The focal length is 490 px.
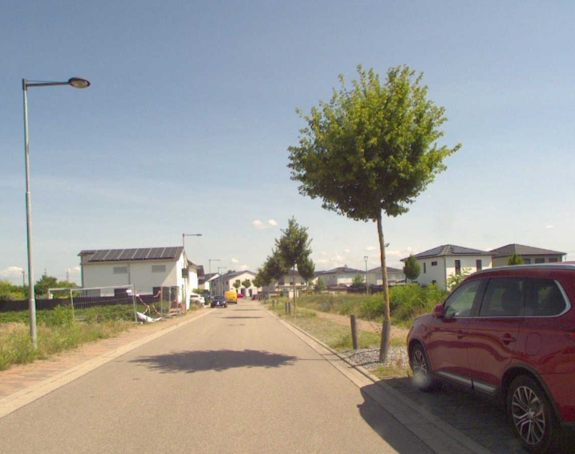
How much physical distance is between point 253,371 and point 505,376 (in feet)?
16.5

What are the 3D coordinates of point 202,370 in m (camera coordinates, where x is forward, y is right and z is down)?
(8.96, -1.61, 2.68)

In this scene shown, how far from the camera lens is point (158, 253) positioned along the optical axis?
191ft

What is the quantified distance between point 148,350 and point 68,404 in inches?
242

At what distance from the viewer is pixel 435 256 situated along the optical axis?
80555mm

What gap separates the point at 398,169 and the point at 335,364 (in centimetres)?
400

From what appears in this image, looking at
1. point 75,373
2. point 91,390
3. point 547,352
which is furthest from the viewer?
point 75,373

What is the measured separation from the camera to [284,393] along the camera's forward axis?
7097 millimetres

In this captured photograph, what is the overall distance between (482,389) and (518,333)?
0.99 metres

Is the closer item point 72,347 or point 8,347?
point 8,347

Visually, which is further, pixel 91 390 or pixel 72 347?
pixel 72 347

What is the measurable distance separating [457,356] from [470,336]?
510 mm

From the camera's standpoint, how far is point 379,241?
10.7 metres

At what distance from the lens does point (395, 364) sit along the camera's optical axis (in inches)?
347

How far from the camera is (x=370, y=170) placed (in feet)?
32.8

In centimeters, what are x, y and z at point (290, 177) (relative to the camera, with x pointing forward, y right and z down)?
(1155, 4, -109)

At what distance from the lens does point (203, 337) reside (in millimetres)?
15882

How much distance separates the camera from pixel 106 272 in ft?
183

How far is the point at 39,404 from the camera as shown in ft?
20.1

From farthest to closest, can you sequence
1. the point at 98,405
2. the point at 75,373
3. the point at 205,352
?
the point at 205,352, the point at 75,373, the point at 98,405

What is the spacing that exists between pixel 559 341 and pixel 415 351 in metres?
3.31

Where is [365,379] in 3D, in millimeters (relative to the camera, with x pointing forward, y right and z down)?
(7966, 1270, 2476)

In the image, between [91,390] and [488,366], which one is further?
[91,390]
